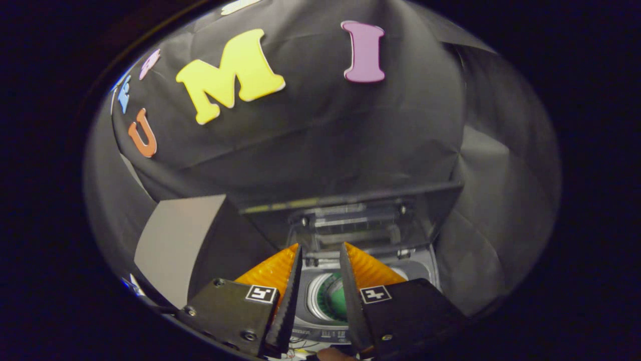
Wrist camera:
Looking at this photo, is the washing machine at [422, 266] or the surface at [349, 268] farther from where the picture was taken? The washing machine at [422, 266]
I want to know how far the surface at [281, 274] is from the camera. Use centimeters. 8.9 centimeters
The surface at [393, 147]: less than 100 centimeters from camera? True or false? True
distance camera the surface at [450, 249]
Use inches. 20.3 inches
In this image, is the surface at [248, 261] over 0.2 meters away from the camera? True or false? True
